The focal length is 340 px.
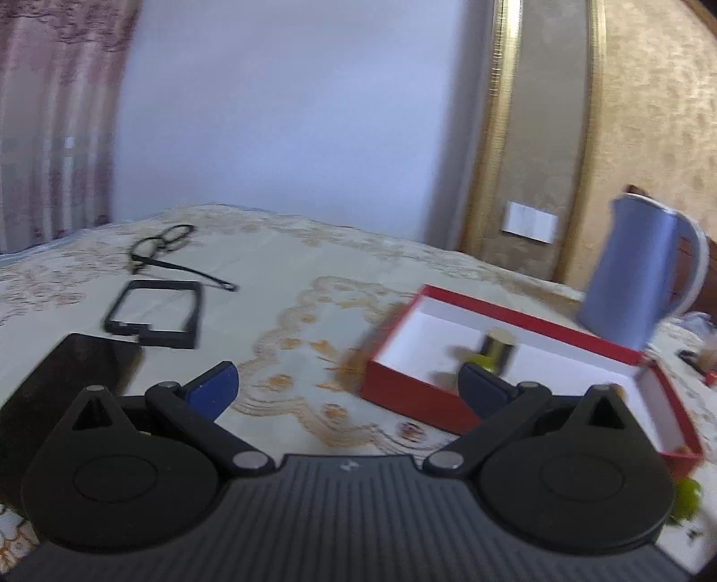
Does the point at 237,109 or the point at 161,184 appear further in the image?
the point at 161,184

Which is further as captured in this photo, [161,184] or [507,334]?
[161,184]

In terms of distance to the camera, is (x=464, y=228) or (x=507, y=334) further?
(x=464, y=228)

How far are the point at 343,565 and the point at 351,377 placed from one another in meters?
0.21

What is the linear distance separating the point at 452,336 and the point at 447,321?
33mm

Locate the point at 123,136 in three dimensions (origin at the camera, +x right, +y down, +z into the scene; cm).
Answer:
(-80.7, -52.7, 90.9)

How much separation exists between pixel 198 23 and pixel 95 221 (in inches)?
31.49

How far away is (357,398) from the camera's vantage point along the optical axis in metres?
0.23

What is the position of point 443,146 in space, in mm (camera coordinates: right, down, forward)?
(281, -408, 910)

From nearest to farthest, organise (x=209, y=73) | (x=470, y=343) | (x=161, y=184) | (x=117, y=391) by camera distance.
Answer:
1. (x=117, y=391)
2. (x=470, y=343)
3. (x=209, y=73)
4. (x=161, y=184)

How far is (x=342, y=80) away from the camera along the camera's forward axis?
0.86 metres

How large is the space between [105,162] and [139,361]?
1.14m

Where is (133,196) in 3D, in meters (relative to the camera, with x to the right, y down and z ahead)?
(-0.767, -0.309, 0.984)

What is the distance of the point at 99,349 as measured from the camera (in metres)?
0.19

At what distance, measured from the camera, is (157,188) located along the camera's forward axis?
0.97 metres

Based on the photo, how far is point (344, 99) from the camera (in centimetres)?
87.7

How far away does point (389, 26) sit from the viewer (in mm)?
786

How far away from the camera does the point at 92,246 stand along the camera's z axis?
0.39 metres

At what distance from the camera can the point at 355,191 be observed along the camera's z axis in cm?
96.7

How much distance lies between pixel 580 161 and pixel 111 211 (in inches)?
63.93

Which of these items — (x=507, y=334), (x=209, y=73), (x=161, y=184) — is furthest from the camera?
(x=161, y=184)

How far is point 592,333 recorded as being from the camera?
416 millimetres

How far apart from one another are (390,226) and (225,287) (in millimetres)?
724
